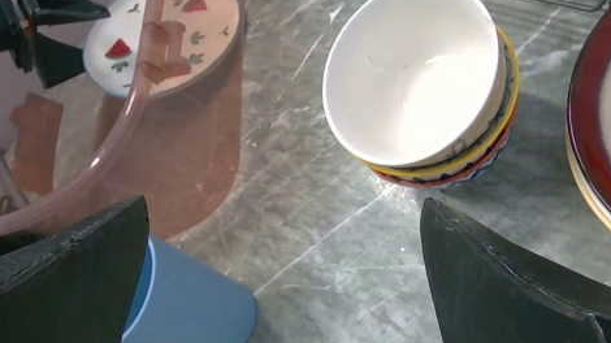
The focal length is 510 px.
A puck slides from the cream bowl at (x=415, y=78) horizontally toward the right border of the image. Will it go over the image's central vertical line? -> no
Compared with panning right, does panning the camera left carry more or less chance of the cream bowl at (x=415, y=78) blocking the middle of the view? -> less
